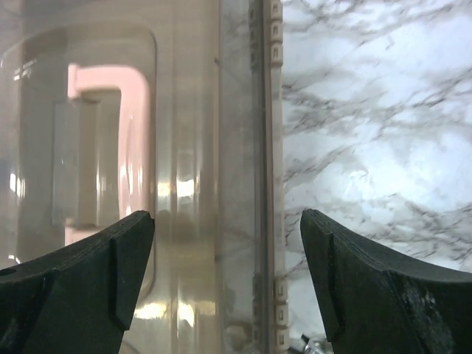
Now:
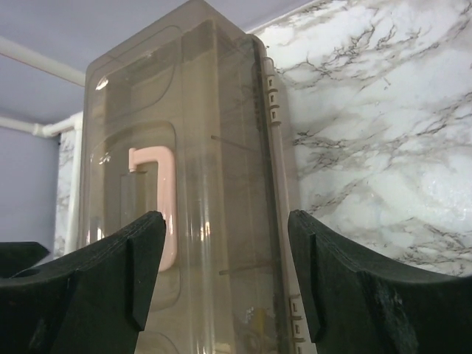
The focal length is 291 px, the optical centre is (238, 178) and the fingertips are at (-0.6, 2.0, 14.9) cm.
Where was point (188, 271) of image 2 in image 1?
[165, 249]
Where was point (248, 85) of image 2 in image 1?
[245, 7]
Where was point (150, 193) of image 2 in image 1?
[104, 134]
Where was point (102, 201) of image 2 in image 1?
[18, 140]
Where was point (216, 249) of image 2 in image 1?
[205, 223]
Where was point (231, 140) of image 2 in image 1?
[232, 74]
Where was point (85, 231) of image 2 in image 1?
out of view
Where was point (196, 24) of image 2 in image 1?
out of view
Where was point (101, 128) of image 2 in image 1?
[16, 21]
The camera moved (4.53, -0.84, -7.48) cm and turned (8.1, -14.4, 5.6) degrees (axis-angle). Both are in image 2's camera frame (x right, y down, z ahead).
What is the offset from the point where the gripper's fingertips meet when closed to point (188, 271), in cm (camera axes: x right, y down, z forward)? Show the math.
Match in image 1: (165, 249)
Lens distortion: small
With the camera's turn undone = (165, 249) rotated by (-8.1, 14.4, -5.6) degrees = (247, 295)
Shift in x = 247 - 188 = 59 px
Pixels from centre = 247 - 238 = 9 px
Depth = (focal length · move right - pixels from centre · move ahead) / shift = (291 · 4.53 - 9 · (-7.48)) / 59 = (1318.23 - (-67.32)) / 59 = 1385.55 / 59 = 23.5 cm
Right of the camera = (x - centre x) · depth / focal length = (188 - 238) · 23.5 / 291 = -4.0 cm
Down from the camera = (y - centre y) · depth / focal length = (271 - 178) · 23.5 / 291 = 7.5 cm
From the fingertips = (right, down, depth) - fingertips = (-4.0, 7.5, 23.5) - (-0.6, 2.0, 14.9) = (-3.4, 5.5, 8.6) cm
Is that point where the fingertips would close? no
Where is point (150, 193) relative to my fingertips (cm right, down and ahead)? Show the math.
Match in image 1: (104, 134)
Lens distortion: small
With the camera's turn undone = (104, 134) rotated by (-8.1, 14.4, -5.6) degrees = (184, 186)
Shift in x = 184 - 150 = 34 px
Pixels from centre = 184 - 238 = -54 px
Depth = (focal length · move right - pixels from centre · move ahead) / shift = (291 · 4.53 - (-54) · (-7.48)) / 34 = (1318.23 - 403.92) / 34 = 914.31 / 34 = 26.9 cm
Right of the camera = (x - centre x) · depth / focal length = (150 - 238) · 26.9 / 291 = -8.1 cm
Down from the camera = (y - centre y) · depth / focal length = (193 - 178) · 26.9 / 291 = 1.4 cm
From the fingertips = (right, down, depth) - fingertips = (-8.1, 1.4, 26.9) - (-0.6, 2.0, 14.9) = (-7.5, -0.6, 12.0) cm
Is that point where the fingertips would close? no
